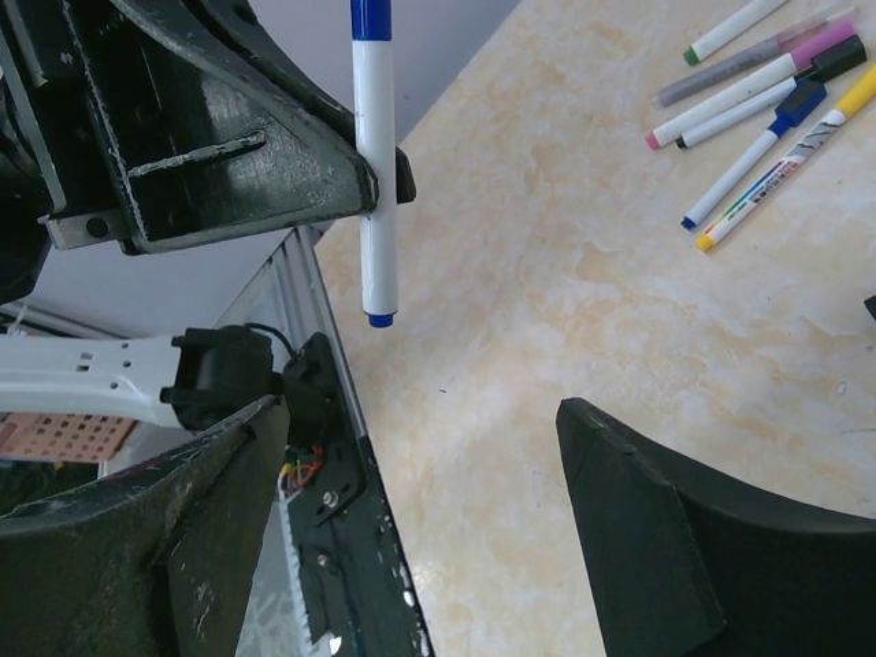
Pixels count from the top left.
From fingertips to the blue cap at x=378, y=320, what's the distance in millimetres?
27 millimetres

gripper has to go right for the white marker at x=375, y=249? Reply YES or NO.
NO

Would moving the gripper 480 millimetres in its pointing direction leave it still before the pink cap at x=838, y=33? Reply YES or NO.
NO

